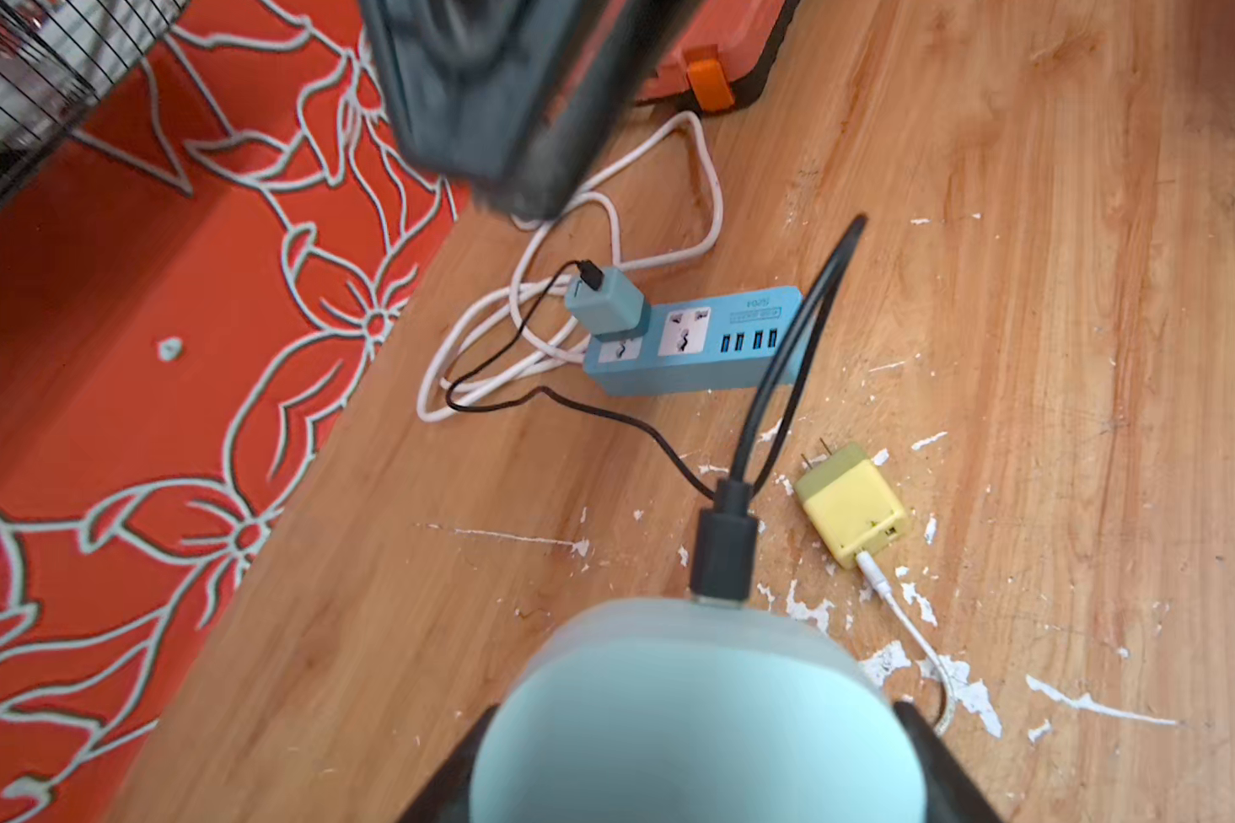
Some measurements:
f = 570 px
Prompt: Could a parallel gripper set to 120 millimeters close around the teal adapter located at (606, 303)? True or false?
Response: true

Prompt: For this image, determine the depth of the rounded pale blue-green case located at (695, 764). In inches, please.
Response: 2.7

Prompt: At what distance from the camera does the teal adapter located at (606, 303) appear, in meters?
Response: 0.358

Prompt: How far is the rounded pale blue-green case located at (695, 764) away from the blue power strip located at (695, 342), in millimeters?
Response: 308

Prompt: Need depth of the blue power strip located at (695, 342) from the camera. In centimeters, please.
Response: 36.6

